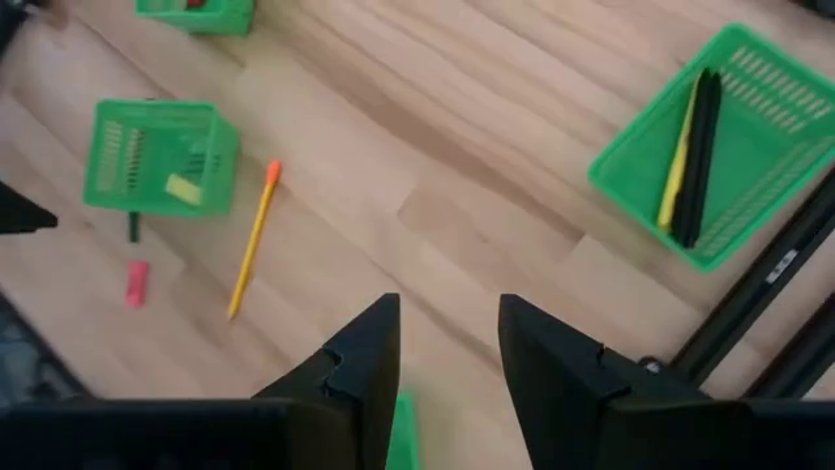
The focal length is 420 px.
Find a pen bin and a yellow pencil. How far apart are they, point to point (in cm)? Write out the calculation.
Pen bin: at (163, 141), depth ~ 48.6 cm
Yellow pencil: at (274, 171), depth ~ 44.6 cm
Gap across the image ~ 14.8 cm
Depth gap = 48.6 - 44.6 = 4.0 cm
Straight-line distance = sqrt(gap across the image**2 + depth gap**2) = sqrt(14.8**2 + 4.0**2) = 15.3 cm
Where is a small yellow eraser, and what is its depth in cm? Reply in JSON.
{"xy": [180, 188], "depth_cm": 46.9}
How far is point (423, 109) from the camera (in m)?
0.417
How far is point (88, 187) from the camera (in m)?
0.443
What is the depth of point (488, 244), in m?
0.393
